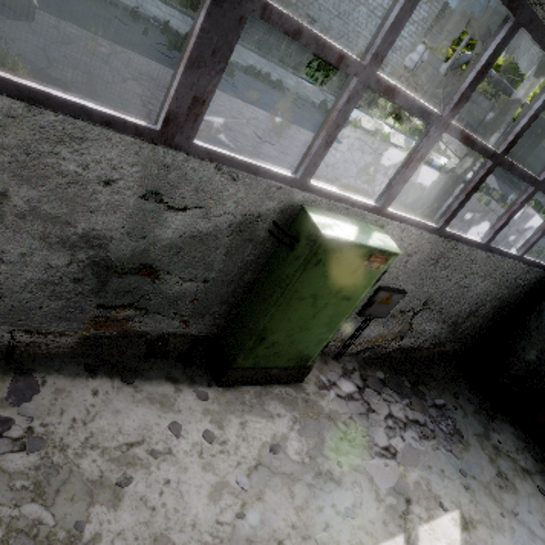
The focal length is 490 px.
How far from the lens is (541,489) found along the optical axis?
783 cm

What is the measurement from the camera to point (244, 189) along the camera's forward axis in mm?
4949

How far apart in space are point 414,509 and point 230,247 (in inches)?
166

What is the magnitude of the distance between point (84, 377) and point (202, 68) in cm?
330

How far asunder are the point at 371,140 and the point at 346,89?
62.9 feet

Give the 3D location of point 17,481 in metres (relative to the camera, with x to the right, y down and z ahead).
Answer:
(-2.12, 1.80, 4.27)

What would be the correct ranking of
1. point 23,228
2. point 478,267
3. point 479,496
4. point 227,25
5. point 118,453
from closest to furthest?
point 227,25, point 23,228, point 118,453, point 479,496, point 478,267

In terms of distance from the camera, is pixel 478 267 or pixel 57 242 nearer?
pixel 57 242

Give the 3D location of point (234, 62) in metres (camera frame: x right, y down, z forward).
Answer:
(-1.11, -7.25, 19.40)

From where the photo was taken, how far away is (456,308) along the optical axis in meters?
8.65

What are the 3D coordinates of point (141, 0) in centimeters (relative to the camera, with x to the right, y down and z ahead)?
(-410, -877, 1902)

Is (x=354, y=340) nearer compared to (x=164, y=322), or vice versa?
(x=164, y=322)

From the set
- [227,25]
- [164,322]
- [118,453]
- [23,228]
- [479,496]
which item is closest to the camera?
[227,25]

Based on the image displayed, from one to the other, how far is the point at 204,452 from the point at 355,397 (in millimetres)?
2917

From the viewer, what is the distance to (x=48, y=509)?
4.18 m

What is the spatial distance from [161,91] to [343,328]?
28.7ft

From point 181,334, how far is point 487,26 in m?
60.0

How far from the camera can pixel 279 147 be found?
1513cm

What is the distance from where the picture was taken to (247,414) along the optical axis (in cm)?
607

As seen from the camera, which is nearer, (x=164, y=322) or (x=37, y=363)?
(x=37, y=363)

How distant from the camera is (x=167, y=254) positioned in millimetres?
5123

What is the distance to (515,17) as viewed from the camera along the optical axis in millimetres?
4884

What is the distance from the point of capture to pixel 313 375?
24.0ft
